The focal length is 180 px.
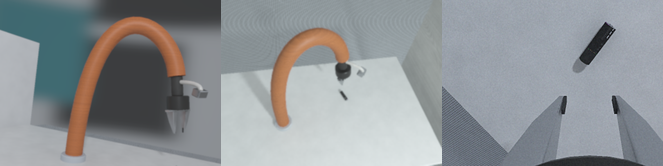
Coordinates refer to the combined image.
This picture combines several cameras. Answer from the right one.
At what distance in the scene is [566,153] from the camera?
36.6 centimetres

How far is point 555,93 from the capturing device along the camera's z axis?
12.38 inches

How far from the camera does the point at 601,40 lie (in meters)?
0.24

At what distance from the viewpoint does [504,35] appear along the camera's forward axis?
29.2 cm

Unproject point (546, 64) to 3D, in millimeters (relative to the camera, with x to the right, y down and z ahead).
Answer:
(-9, -30, 295)

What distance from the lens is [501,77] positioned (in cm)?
32.7

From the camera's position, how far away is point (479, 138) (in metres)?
1.75

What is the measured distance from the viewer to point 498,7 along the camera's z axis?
0.27 m

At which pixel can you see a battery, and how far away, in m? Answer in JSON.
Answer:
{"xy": [597, 43], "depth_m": 0.240}

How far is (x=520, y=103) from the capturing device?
34.1 cm

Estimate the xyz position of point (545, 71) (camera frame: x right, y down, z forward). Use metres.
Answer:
(-0.010, -0.020, 0.301)
